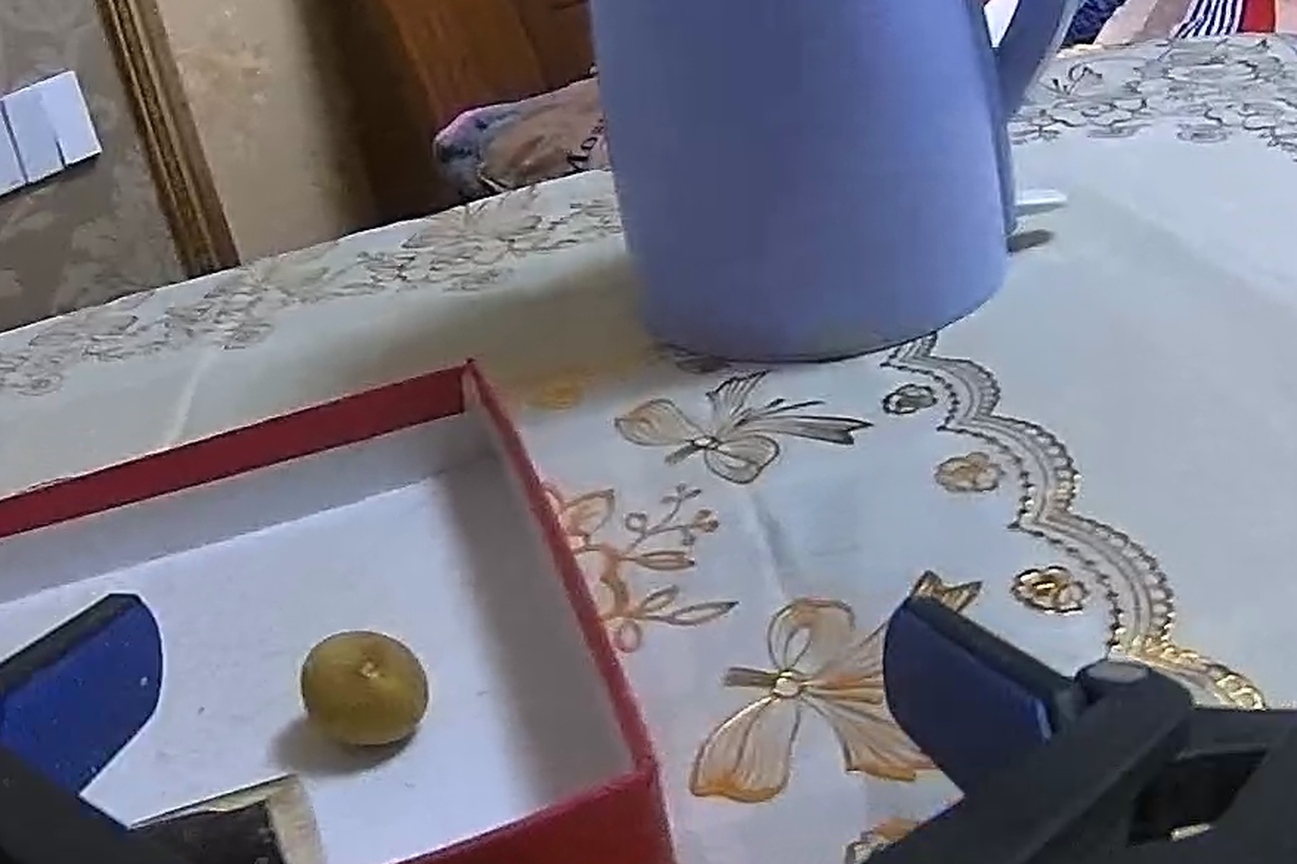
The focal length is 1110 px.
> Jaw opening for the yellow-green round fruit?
approx. 1.1 in
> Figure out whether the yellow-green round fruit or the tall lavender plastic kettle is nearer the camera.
the yellow-green round fruit
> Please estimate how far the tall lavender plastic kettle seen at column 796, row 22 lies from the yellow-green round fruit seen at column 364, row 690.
approx. 9.7 in
